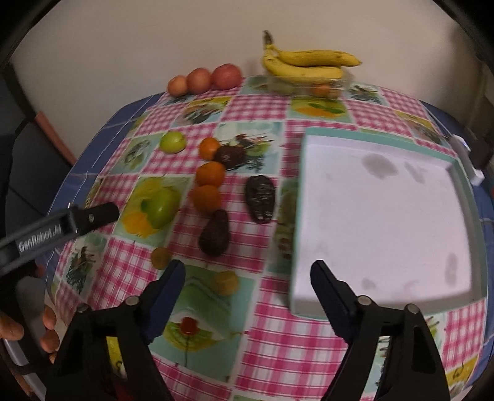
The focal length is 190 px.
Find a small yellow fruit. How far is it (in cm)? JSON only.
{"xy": [227, 282], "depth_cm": 16.7}
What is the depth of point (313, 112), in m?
0.287
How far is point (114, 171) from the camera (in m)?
0.334
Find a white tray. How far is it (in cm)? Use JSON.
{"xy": [383, 216], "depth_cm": 17.9}
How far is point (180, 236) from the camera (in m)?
0.223
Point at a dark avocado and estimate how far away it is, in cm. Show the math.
Position in the image: (215, 234)
Edge pixels: (203, 228), (230, 238)
Size in pixels = √((230 − 203)² + (238 − 228)²) = 29 px
Physical size ≈ 2.9 cm
Depth = focal length × physical size / size in pixels = 190 × 2.9 / 29 = 19.0 cm
